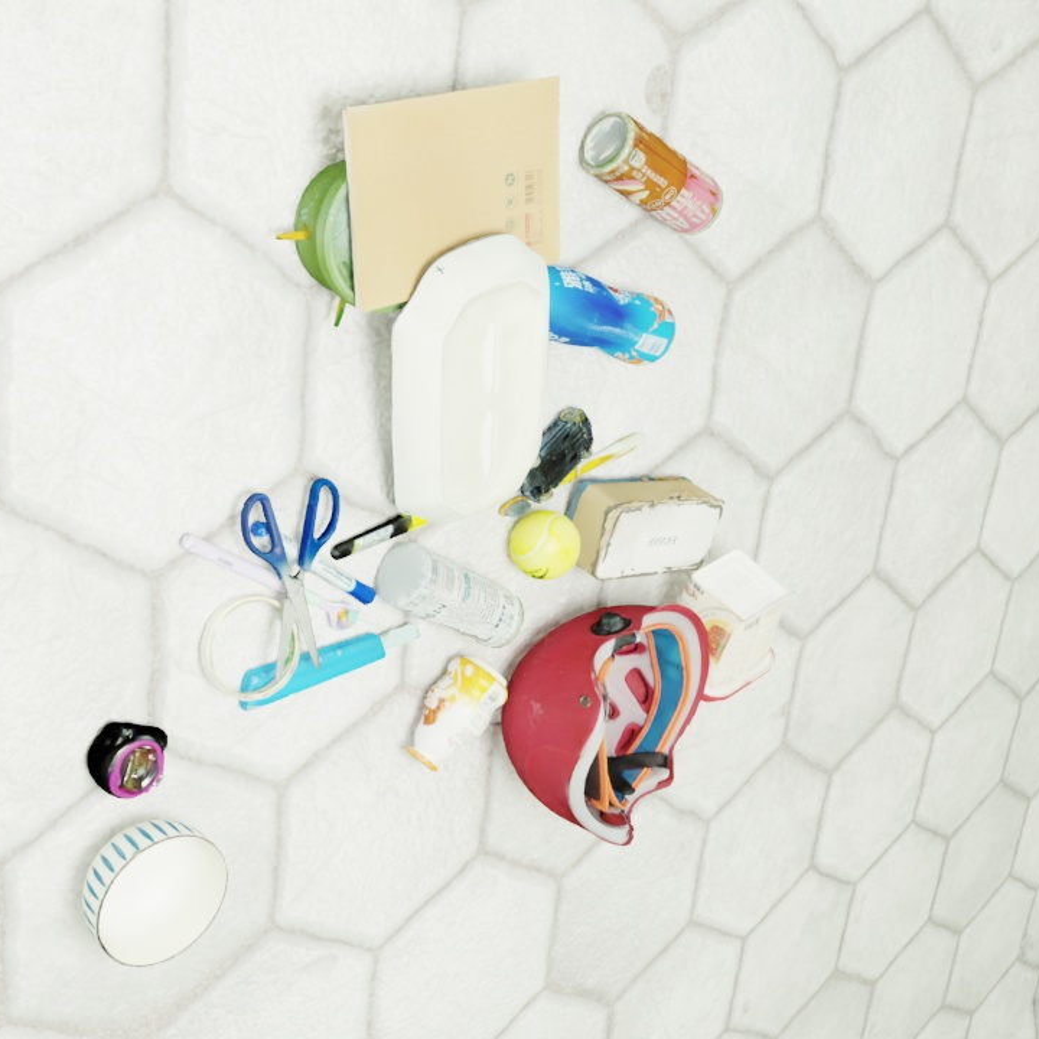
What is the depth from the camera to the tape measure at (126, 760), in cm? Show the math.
Edges: (86, 760), (164, 760)
Real span across the line of sight ~ 6.1 cm
Span in the image = 164 - 86 = 78 px
Focal length ~ 1320 px
Depth = focal length * real span / span in the image = 1320 * 6.1 / 78 = 103.2 cm
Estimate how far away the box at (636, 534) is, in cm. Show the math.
Edges: (569, 516), (723, 508)
Real span across the line of sight ~ 15.2 cm
Span in the image = sqrt((723 - 569)**2 + (516 - 508)**2) = 154 px
Depth = focal length * real span / span in the image = 1320 * 15.2 / 154 = 130.3 cm
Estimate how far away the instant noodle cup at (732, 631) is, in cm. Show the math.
Edges: (731, 551), (731, 697)
Real span across the line of sight ~ 15.2 cm
Span in the image = 697 - 551 = 146 px
Depth = focal length * real span / span in the image = 1320 * 15.2 / 146 = 137.4 cm
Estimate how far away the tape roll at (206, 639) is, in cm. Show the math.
Edges: (250, 594), (250, 702)
Real span across the line of sight ~ 8.8 cm
Span in the image = 702 - 594 = 108 px
Depth = focal length * real span / span in the image = 1320 * 8.8 / 108 = 107.6 cm
